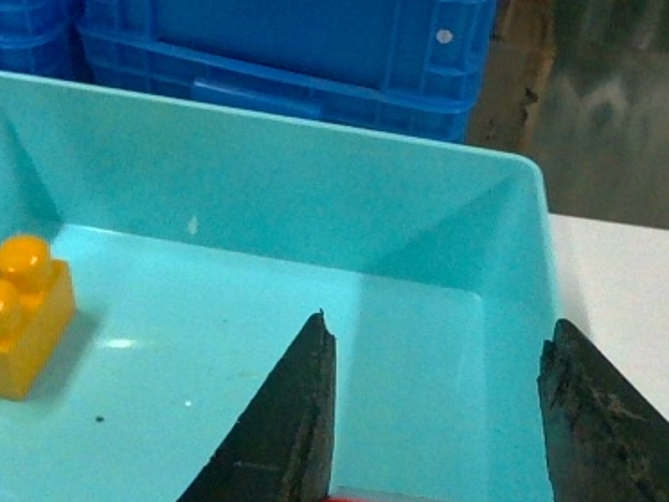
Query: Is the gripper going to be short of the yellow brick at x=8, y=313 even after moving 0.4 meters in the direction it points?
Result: No.
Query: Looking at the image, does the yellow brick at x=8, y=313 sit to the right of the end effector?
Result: No.
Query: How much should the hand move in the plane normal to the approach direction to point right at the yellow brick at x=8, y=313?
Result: 0.171 meters to the left, 0.142 meters down.
